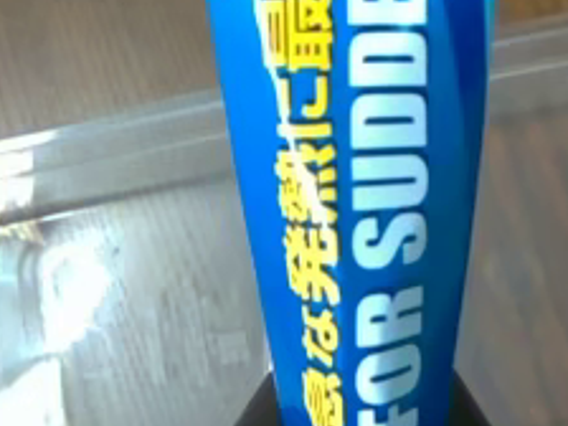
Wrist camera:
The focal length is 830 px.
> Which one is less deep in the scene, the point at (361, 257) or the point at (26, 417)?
point at (361, 257)
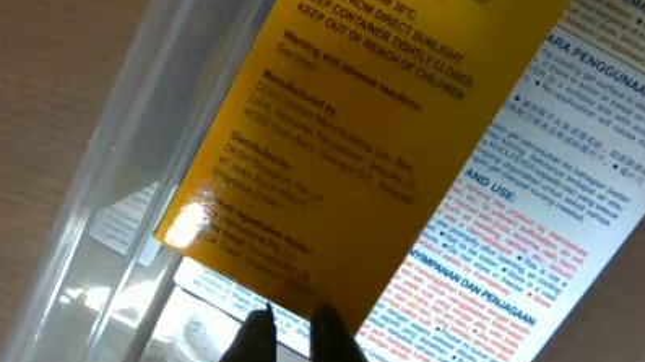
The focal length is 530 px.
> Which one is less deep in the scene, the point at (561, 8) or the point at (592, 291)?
point at (561, 8)
